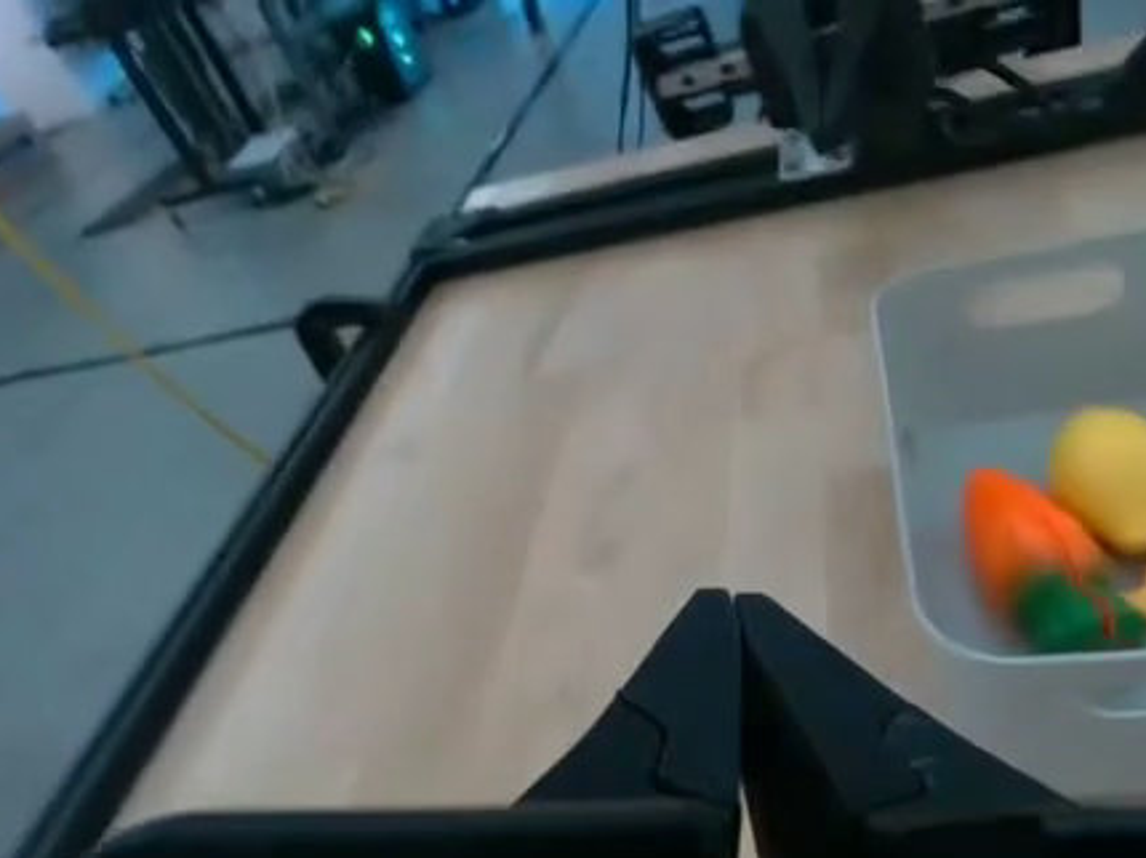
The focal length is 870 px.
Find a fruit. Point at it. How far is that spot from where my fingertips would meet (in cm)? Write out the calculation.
Where the fingertips would meet: at (742, 639), depth ~ 11.0 cm
Fruit: at (1115, 456), depth ~ 30.4 cm
Forward = object depth - fingertip depth = 30.4 - 11.0 = 19.4 cm
Right of the fingertips ~ 15.0 cm
Down from the fingertips ~ -3.0 cm
Distance = sqrt(forward**2 + right**2 + down**2) = sqrt(19.4**2 + 15.0**2 + (-3.0)**2) = 24.7 cm
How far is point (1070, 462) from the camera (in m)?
0.312
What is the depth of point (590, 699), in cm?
33.7
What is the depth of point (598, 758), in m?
0.065
